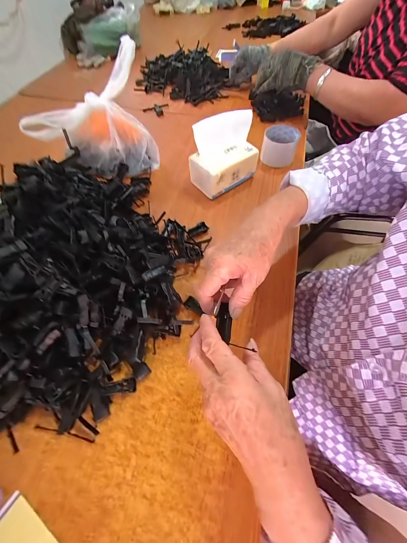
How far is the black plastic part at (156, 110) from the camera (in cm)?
72.3
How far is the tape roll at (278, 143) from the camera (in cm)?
56.6
